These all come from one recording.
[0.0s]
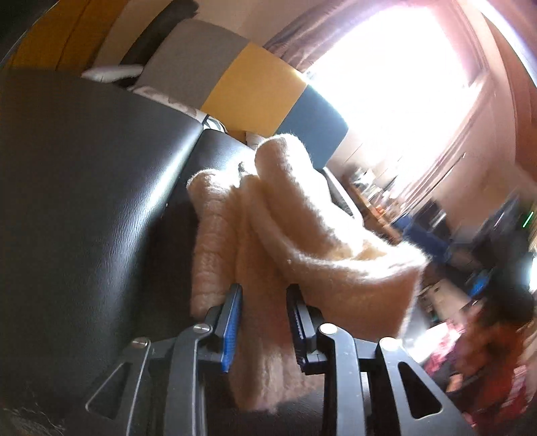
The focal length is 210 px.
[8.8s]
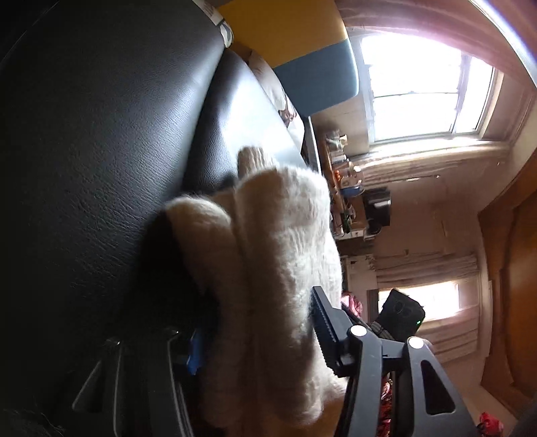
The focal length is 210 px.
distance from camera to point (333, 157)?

About 1410 mm.

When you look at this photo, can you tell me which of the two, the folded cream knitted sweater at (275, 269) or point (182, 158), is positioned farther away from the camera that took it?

Point (182, 158).

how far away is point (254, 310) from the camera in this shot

About 92 mm.

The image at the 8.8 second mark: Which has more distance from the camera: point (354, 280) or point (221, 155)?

Point (354, 280).

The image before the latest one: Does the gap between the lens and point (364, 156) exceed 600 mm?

Yes.

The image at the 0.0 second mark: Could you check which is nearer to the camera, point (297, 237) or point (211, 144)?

Point (297, 237).

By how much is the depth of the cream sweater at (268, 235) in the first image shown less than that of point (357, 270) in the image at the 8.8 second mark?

2800 mm.

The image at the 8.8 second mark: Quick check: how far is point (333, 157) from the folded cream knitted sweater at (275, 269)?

About 1528 mm.

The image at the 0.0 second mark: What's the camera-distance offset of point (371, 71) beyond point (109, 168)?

About 863 mm.

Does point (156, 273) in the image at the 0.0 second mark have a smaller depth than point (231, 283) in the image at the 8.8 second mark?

No.

